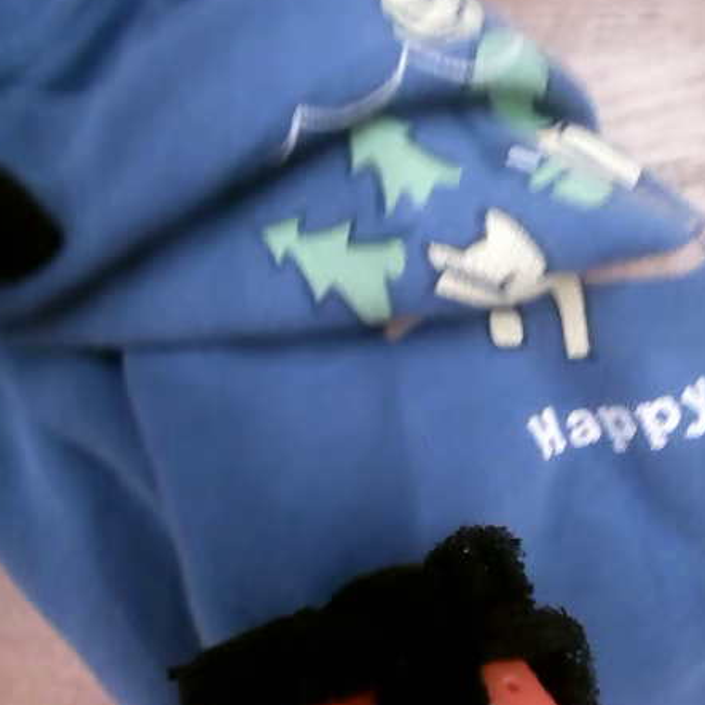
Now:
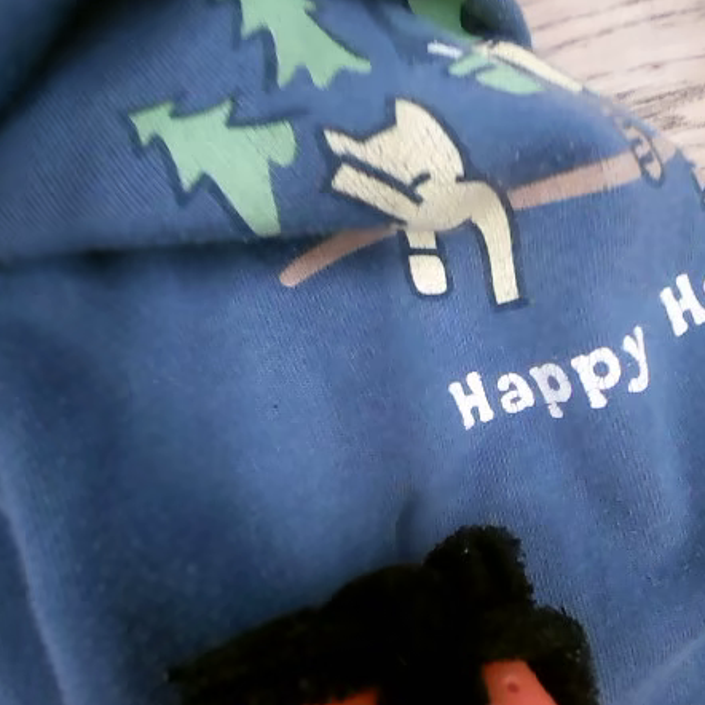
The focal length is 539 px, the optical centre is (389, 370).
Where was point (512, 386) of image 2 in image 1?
[582, 421]
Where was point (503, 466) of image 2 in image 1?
[574, 483]
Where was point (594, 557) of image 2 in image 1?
[650, 564]
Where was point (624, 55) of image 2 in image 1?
[682, 127]
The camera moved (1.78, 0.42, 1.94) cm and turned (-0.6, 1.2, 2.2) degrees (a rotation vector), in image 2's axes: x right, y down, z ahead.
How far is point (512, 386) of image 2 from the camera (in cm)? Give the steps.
Match in image 1: (582, 421)
Lens distortion: small
With the camera's turn undone = (582, 421) rotated by (0.6, -1.2, -2.2) degrees = (571, 408)
Disparity in x = 571 - 512 = 59 px
Pixels from centre = 571 - 389 = 182 px
Depth = (focal length · move right - pixels from centre · move ahead) / disparity = (539 · 1.78 - 182 · 1.94) / 59 = (959.42 - 353.08) / 59 = 606.34 / 59 = 10.3 cm
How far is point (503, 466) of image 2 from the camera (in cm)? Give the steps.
Match in image 1: (574, 483)
Lens distortion: small
With the camera's turn undone = (574, 483) rotated by (0.6, -1.2, -2.2) degrees = (565, 469)
Disparity in x = 565 - 503 = 62 px
Pixels from centre = 565 - 389 = 176 px
Depth = (focal length · move right - pixels from centre · move ahead) / disparity = (539 · 1.78 - 176 · 1.94) / 62 = (959.42 - 341.44) / 62 = 617.98 / 62 = 10.0 cm
